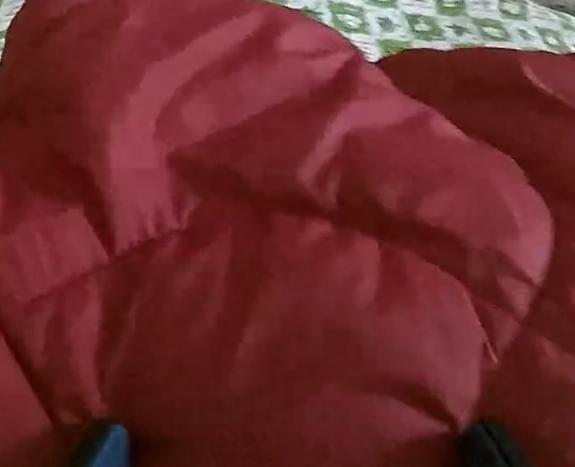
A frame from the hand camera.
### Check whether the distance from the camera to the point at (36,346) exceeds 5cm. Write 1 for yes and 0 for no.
1

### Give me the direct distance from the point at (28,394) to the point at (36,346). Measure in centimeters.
1.2cm

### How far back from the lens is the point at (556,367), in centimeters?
The point at (556,367) sits about 11.6cm away.

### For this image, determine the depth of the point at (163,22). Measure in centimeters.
Around 15.9cm.

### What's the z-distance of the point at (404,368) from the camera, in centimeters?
Around 11.2cm.

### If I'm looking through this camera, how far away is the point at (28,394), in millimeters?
I'd estimate 105mm.

